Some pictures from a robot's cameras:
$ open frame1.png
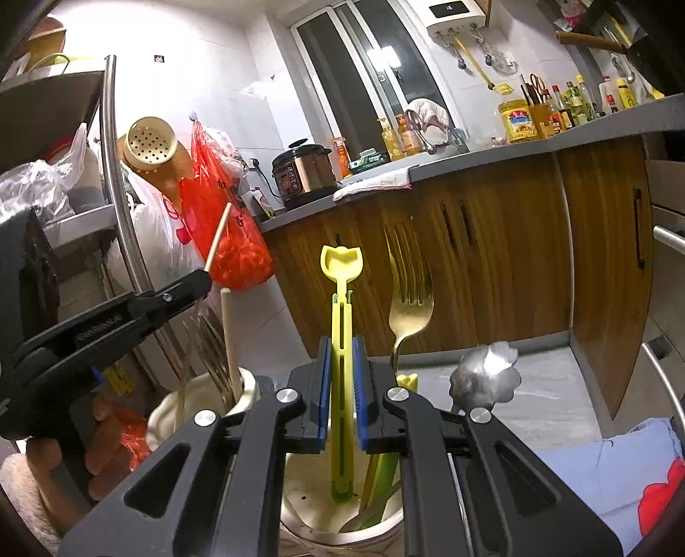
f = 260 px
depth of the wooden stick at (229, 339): 12.1 centimetres
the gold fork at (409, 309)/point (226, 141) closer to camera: the gold fork at (409, 309)
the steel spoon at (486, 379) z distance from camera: 7.7 centimetres
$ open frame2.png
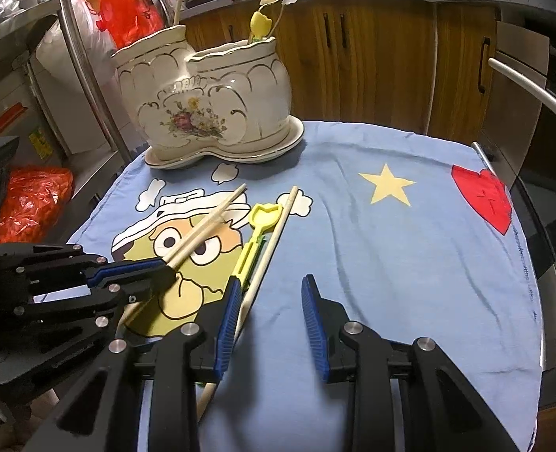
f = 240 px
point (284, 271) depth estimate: 15.6 centimetres
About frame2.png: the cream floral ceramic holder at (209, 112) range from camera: 18.4 centimetres
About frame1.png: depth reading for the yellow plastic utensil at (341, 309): 13.6 centimetres
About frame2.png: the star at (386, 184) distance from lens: 19.4 centimetres
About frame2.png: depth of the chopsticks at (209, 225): 19.3 centimetres
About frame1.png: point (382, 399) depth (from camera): 8.0 centimetres
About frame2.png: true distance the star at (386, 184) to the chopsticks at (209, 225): 15.4 centimetres
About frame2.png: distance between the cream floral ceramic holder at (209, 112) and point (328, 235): 14.0 centimetres
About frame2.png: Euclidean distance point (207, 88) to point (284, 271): 15.3 centimetres
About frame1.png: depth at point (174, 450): 5.0 centimetres
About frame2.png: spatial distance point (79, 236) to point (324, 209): 25.9 centimetres
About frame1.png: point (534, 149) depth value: 56.7 centimetres
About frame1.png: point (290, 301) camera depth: 120.8 centimetres
